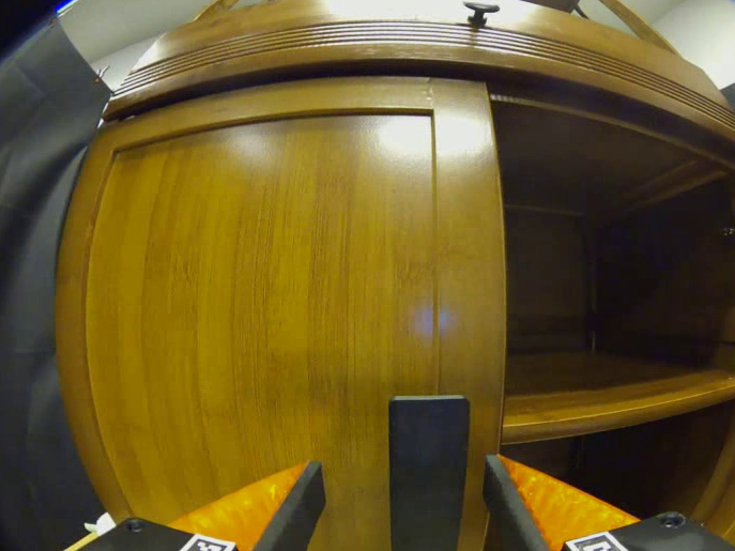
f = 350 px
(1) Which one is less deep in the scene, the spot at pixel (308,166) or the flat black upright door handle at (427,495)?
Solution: The flat black upright door handle at (427,495) is closer to the camera.
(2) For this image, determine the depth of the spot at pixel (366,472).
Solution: Somewhere near 13.9 cm.
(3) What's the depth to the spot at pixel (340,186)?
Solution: It's roughly 15.8 cm from the lens.
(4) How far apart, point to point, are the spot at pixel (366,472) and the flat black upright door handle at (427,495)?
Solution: Straight line: 3.9 cm.
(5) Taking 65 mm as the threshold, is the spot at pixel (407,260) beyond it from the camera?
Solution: yep
